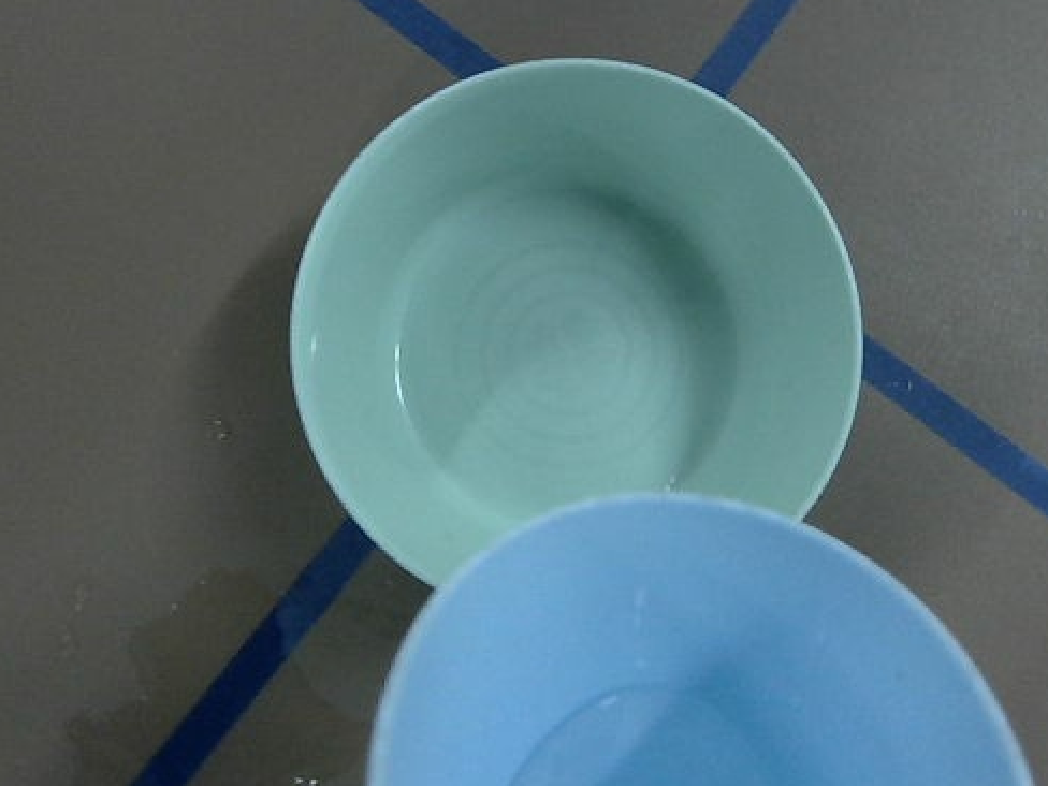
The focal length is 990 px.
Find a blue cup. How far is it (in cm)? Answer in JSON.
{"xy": [662, 675], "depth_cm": 16.7}
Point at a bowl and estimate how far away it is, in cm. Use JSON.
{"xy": [576, 288], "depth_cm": 25.0}
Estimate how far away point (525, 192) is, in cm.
24.8
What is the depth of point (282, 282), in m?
0.252
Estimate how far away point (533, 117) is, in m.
0.228
